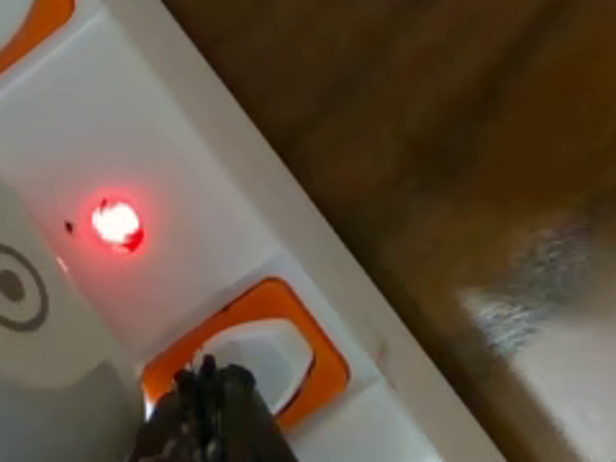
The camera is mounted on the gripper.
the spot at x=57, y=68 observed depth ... 9.5cm.
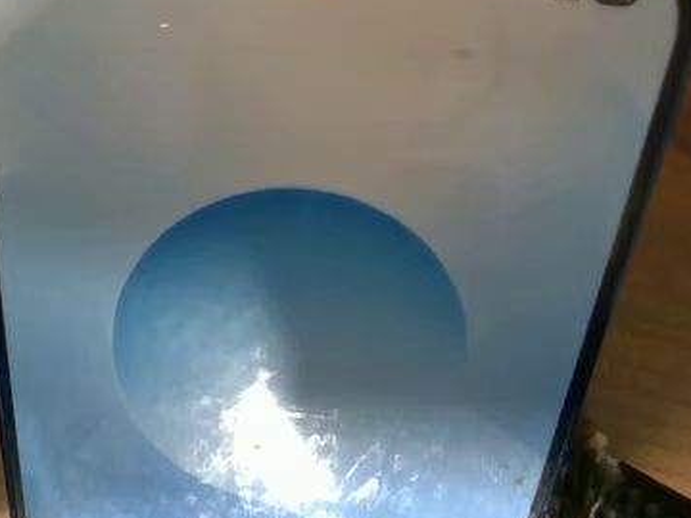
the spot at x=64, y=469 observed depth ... 7.9cm.
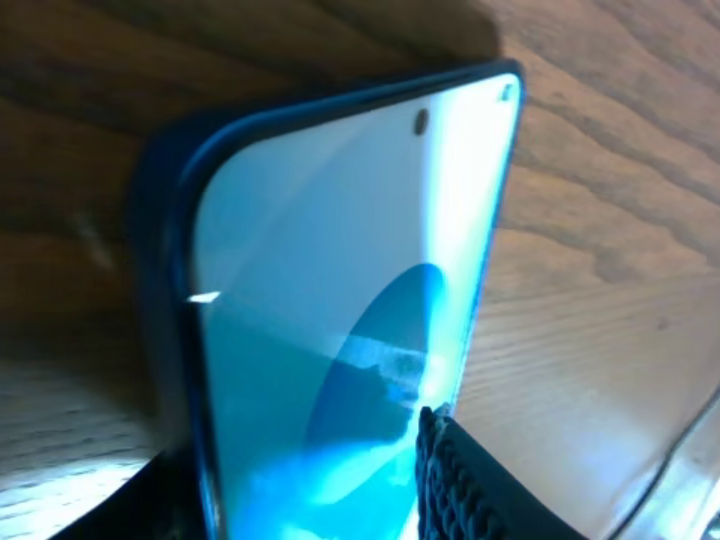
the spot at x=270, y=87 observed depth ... 6.9cm.
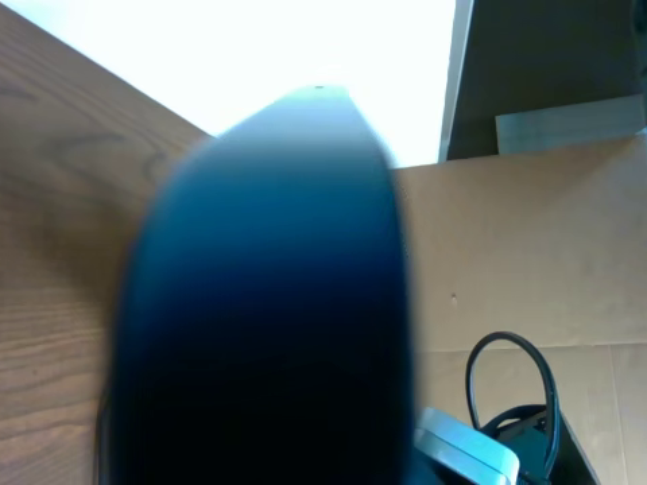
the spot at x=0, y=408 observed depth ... 31.3cm.
